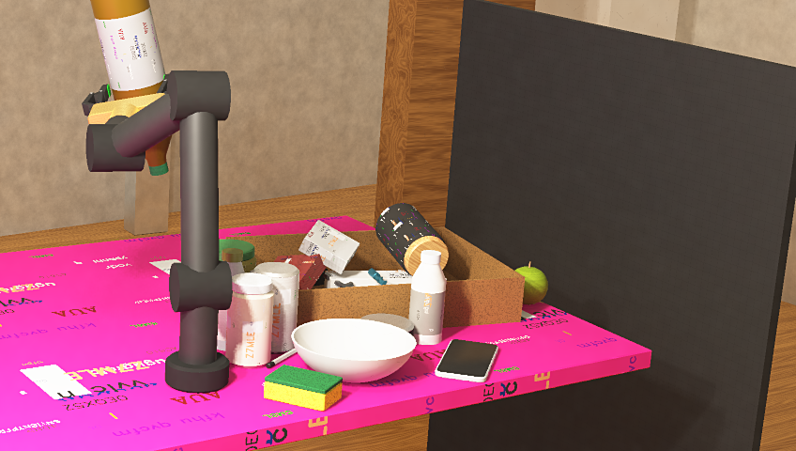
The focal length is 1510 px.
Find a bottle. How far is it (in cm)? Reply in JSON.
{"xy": [428, 299], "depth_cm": 224.8}
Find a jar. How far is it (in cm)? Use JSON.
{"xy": [250, 321], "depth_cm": 209.3}
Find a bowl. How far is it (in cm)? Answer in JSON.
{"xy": [353, 346], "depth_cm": 218.8}
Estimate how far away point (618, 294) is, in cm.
274.2
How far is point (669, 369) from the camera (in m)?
2.65
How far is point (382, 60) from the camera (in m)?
6.25
